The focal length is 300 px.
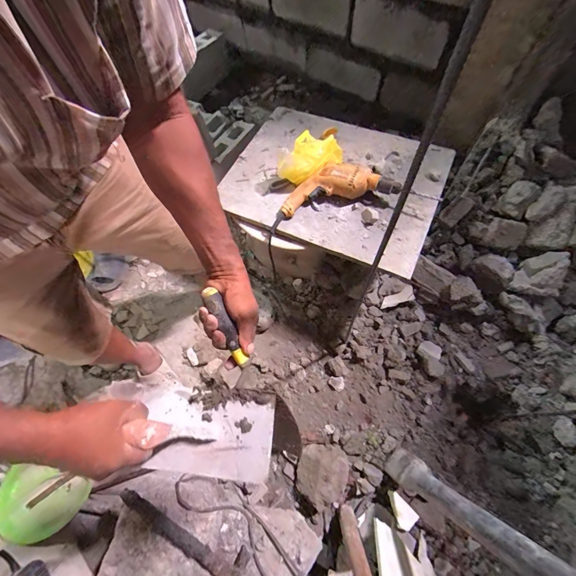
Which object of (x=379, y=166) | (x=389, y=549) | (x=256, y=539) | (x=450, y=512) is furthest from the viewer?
(x=379, y=166)

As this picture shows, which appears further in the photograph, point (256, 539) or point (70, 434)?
point (256, 539)

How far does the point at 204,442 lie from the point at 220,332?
0.496 feet

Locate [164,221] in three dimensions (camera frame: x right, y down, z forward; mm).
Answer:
(-252, -135, 608)

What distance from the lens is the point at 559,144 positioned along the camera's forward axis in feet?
2.92

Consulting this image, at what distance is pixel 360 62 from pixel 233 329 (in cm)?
140.5

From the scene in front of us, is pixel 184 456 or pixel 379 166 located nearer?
pixel 184 456

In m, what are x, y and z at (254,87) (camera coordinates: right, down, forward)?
(-0.174, -1.037, 1.542)

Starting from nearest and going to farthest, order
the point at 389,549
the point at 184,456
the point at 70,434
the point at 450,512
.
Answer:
the point at 70,434
the point at 184,456
the point at 450,512
the point at 389,549

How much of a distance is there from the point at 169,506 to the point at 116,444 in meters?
0.53

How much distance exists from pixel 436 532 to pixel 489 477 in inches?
9.86

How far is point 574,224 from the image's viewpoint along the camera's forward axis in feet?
3.00

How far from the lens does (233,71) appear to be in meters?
1.54

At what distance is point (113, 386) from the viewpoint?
0.44 meters

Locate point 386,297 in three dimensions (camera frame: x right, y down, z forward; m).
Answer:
(0.339, 0.032, 1.020)

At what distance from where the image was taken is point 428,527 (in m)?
0.76

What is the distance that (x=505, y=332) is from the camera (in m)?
0.98

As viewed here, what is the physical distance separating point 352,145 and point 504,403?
93.4 centimetres

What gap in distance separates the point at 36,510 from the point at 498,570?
3.870 feet

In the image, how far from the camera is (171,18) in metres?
0.27

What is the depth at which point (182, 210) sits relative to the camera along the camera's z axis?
1.328 feet

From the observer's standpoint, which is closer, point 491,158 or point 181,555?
point 181,555

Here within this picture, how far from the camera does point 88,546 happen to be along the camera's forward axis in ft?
2.53
